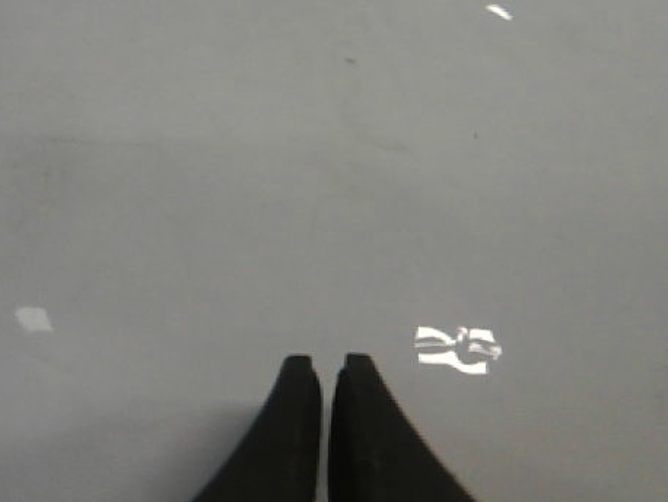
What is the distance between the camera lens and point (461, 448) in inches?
5.84

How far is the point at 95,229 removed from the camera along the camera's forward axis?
0.499 ft

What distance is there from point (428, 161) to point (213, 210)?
0.152 ft

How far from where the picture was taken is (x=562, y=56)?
14.8 cm

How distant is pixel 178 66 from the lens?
152 mm

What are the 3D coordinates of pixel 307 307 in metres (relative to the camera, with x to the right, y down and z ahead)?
(-0.006, 0.012, 0.150)

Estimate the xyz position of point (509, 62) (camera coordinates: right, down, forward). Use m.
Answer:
(0.037, -0.039, 0.148)

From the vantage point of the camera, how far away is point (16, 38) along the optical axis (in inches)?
6.08

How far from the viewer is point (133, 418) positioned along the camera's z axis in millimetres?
151

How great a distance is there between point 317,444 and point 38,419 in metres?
0.09

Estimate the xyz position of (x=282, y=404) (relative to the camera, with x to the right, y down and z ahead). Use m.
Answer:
(-0.007, 0.020, 0.095)

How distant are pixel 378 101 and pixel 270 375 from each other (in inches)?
2.41

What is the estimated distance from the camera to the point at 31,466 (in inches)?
5.99

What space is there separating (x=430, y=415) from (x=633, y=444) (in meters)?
0.04

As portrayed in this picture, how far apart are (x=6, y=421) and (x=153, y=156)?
0.06 m

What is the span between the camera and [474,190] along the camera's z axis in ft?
0.49

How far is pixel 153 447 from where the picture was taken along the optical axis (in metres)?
0.15

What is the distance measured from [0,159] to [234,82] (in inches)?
2.08
